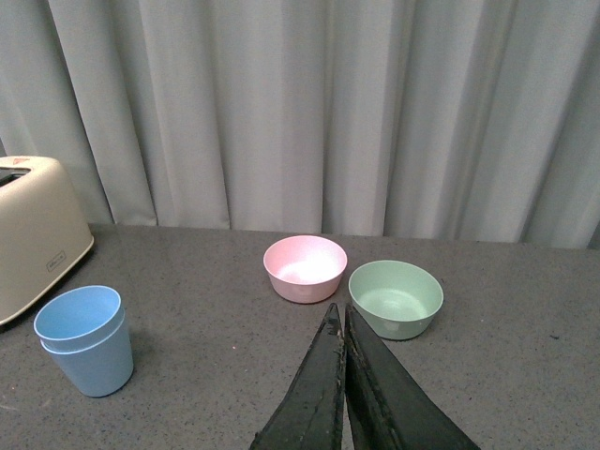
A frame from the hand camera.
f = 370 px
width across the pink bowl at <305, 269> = 113 millimetres
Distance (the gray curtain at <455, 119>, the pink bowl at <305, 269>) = 328 millimetres
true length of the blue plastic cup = 115 millimetres
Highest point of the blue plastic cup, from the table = 100 millimetres
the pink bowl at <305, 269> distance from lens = 585 millimetres
